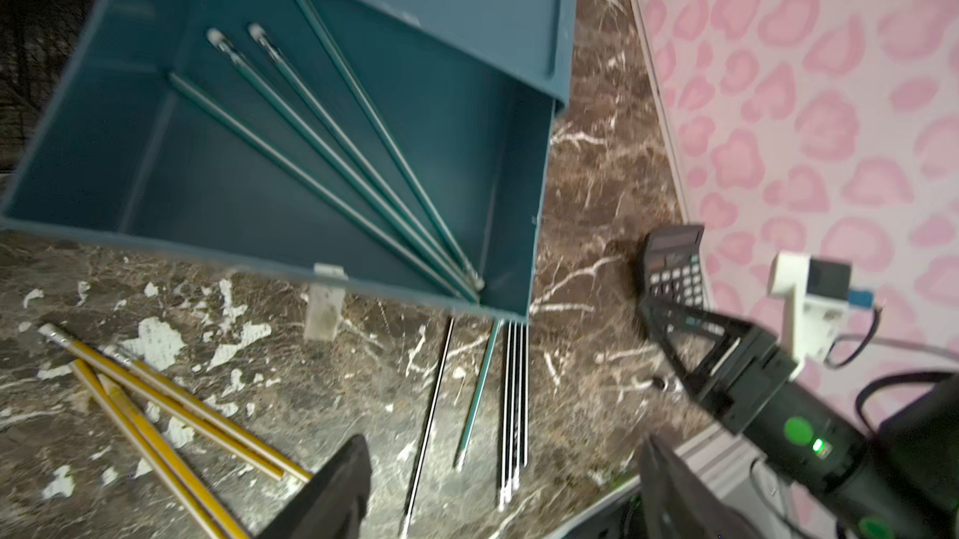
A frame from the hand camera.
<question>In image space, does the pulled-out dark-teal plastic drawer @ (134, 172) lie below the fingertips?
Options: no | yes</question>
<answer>no</answer>
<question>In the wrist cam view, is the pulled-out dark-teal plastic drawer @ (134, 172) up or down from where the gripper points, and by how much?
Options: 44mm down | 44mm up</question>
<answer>44mm up</answer>
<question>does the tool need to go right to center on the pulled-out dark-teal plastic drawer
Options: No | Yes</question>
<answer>No</answer>
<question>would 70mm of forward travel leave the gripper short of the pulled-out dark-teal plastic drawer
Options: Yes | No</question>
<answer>Yes</answer>
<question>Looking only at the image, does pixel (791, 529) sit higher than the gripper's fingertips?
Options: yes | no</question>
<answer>no</answer>
